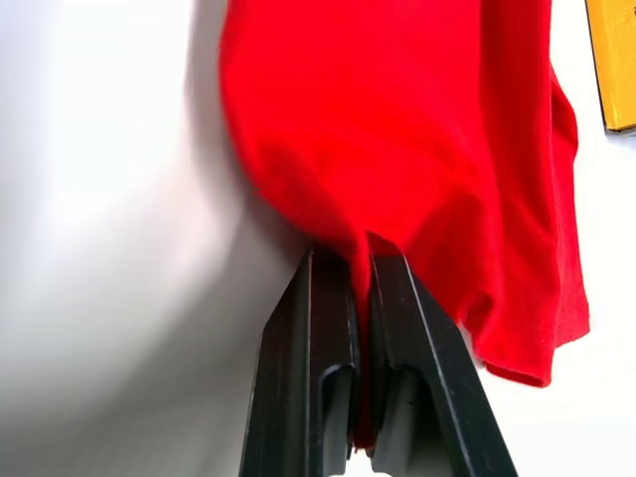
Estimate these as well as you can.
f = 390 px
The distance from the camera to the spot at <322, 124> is 3.5 inches.
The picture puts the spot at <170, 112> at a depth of 2.9 inches.
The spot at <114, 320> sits 2.7 inches from the camera.
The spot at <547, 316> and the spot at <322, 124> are 4.2 inches apart.
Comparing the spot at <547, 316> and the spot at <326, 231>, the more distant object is the spot at <547, 316>.
